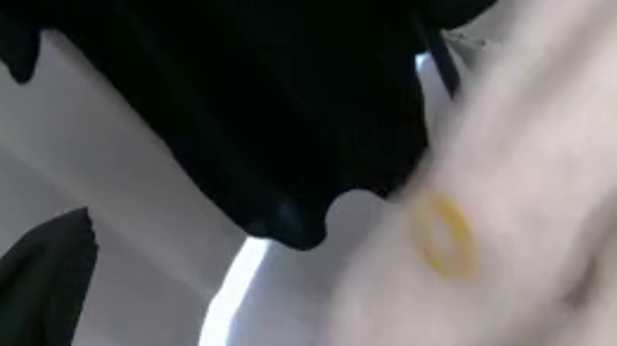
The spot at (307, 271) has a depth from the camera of 1.412 meters.
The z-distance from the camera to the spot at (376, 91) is 0.844 meters.
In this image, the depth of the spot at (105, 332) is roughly 1.199 meters.
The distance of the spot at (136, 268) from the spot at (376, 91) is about 0.580 meters.
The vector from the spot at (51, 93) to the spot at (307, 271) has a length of 0.571 meters.
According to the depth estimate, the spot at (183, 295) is 1.341 meters from the camera.
